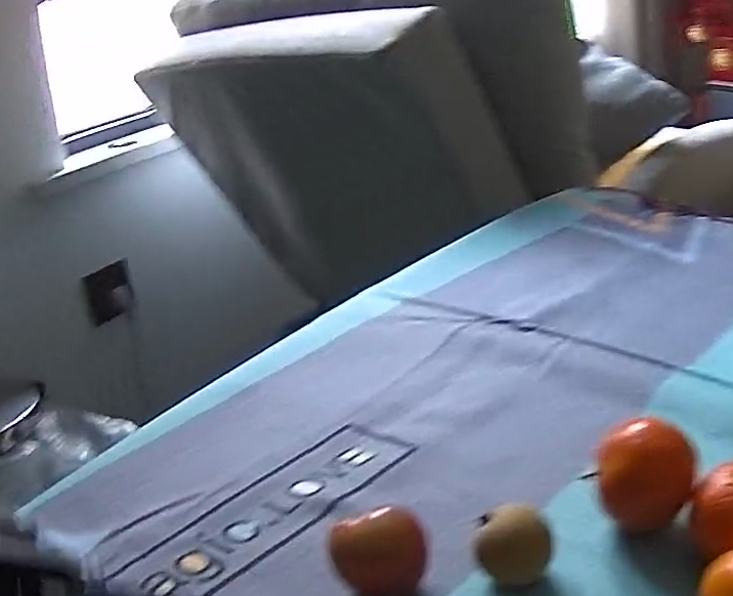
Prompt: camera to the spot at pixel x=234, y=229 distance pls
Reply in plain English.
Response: Measured from the camera, the spot at pixel x=234, y=229 is 1341 mm away.

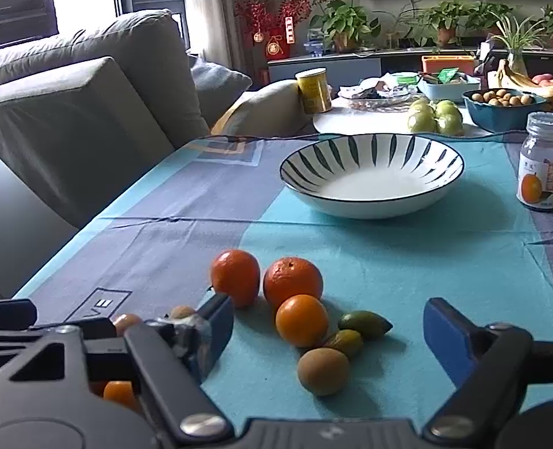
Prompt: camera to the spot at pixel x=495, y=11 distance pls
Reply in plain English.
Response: Measured from the camera, the spot at pixel x=495, y=11 is 2060 mm away.

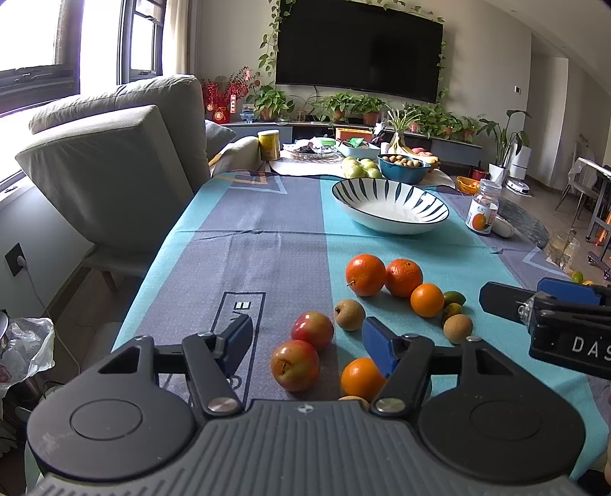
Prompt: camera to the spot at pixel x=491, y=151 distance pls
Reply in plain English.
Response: Measured from the camera, the spot at pixel x=491, y=151 is 2712 mm away.

